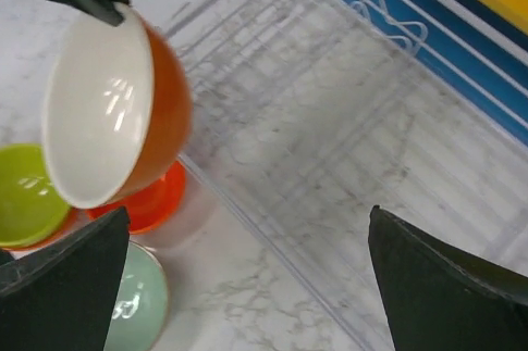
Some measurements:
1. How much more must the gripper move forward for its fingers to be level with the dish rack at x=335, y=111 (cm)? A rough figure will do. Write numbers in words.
thirty centimetres
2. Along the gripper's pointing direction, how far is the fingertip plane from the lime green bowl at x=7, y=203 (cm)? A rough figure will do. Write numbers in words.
eighteen centimetres
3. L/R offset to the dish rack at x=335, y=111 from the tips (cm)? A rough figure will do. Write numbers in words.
ten centimetres right
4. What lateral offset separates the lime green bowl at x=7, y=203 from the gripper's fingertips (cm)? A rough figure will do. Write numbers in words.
twenty-six centimetres left
